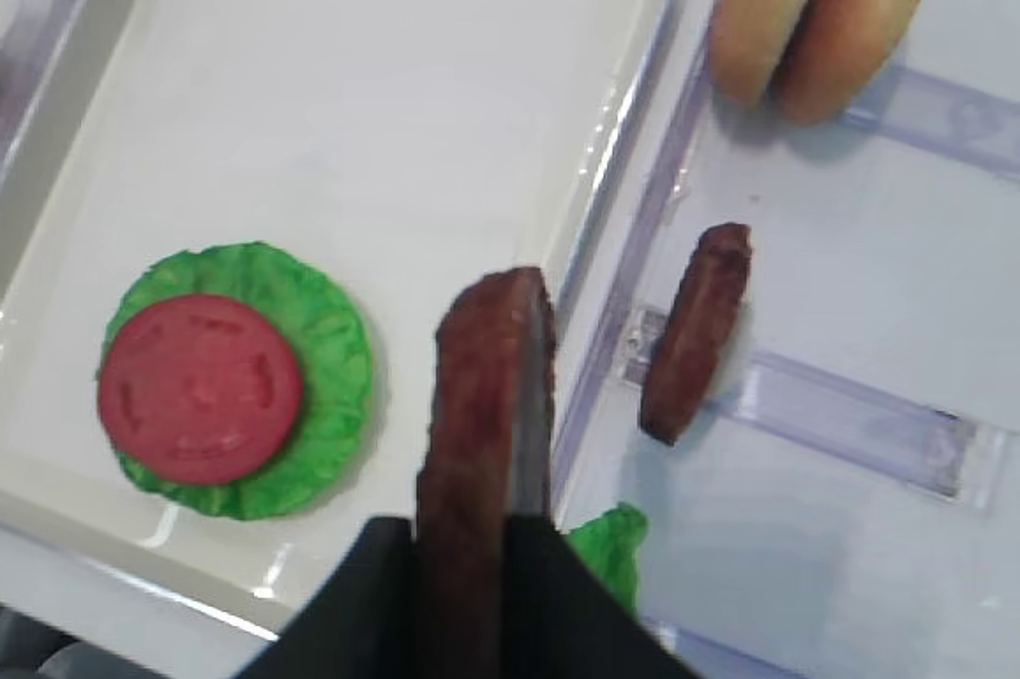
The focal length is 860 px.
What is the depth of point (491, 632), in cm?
10.6
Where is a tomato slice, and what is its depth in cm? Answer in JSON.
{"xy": [198, 380], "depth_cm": 35.9}
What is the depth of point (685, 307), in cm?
29.5
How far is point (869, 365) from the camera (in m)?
0.375
